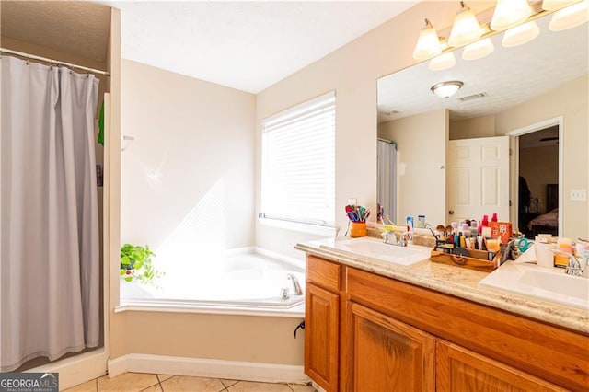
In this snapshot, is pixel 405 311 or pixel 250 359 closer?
pixel 405 311

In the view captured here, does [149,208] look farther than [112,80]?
Yes

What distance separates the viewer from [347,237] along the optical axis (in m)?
1.89

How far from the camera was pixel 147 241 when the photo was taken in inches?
97.4

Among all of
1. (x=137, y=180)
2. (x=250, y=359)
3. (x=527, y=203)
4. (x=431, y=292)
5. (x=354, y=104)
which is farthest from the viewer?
(x=137, y=180)

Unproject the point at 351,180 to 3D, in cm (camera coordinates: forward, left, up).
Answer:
(212, -44, 12)

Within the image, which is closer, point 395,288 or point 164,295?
point 395,288

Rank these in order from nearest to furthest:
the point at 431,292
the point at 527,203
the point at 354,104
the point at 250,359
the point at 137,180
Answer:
the point at 431,292
the point at 527,203
the point at 250,359
the point at 354,104
the point at 137,180

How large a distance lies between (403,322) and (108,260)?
177 cm

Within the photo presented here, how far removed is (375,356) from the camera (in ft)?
4.09

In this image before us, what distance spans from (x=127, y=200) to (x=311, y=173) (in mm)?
1657

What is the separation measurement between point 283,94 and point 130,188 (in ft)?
5.56

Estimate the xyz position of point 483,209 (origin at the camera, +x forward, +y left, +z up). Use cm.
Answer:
(146, -102, -7)

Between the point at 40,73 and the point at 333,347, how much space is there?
2.32m

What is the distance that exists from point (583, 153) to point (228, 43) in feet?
7.30

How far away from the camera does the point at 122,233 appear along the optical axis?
93.0 inches

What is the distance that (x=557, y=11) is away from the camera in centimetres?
120

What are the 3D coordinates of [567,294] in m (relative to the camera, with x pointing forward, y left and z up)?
(1.02, -1.03, -0.37)

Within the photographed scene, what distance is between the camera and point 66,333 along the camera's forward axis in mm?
1685

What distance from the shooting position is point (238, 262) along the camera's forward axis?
2.87 metres

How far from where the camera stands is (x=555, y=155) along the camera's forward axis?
4.09 ft

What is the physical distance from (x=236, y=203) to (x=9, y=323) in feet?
6.26

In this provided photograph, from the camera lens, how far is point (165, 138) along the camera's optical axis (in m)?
2.57
